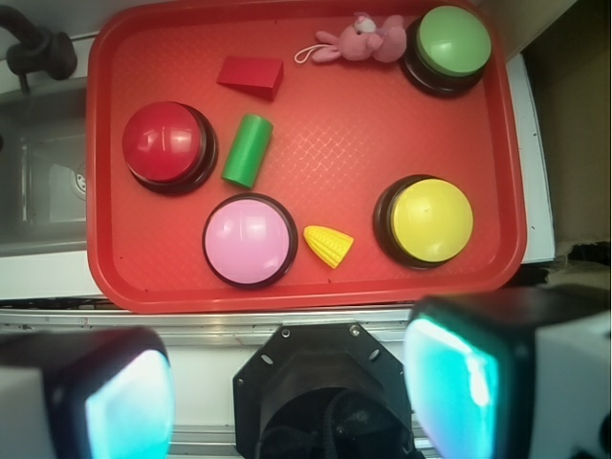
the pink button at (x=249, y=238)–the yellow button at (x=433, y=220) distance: 0.164 m
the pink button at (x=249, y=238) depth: 0.272 m
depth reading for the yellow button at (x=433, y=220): 0.278 m
